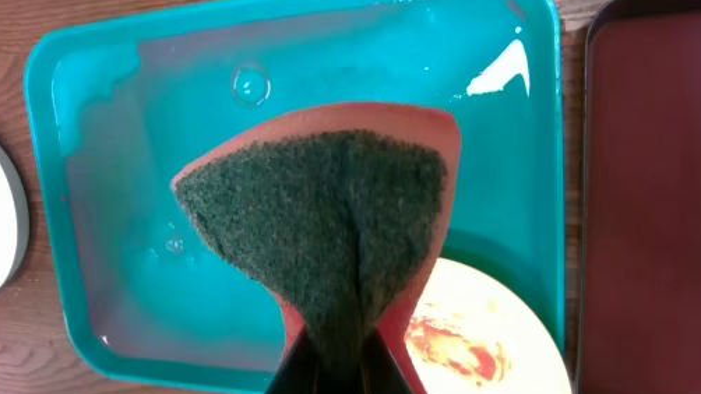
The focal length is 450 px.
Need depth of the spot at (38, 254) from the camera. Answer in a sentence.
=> From where the picture was taken, the spot at (38, 254) is about 42.2 cm away.
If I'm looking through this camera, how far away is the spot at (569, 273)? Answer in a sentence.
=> The spot at (569, 273) has a depth from the camera of 29.8 cm.
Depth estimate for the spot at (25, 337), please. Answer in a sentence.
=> The photo places the spot at (25, 337) at a depth of 44.7 cm.
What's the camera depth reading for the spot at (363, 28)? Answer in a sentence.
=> The spot at (363, 28) lies at roughly 30.3 cm from the camera.
